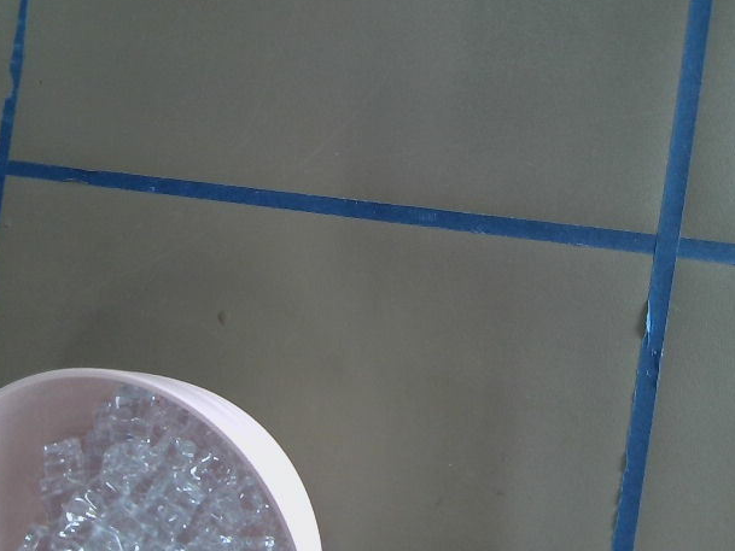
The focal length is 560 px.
1. Along the viewing direction, how far away is pixel (324, 133), in centimetres? Number only.
31.9
2. what depth is pixel (706, 455) at
Report lengths in centimetres. Number only.
27.4
3. Estimate how far pixel (65, 355) lies from pixel (602, 112) in the physical scene. Report lengths in centimetres. Number only.
34.6
4. From where this photo was taken, how far away is pixel (65, 355), in centimetres? Number only.
35.3
5. Say the depth of pixel (602, 112). Report lengths in centimetres. Number only.
28.7
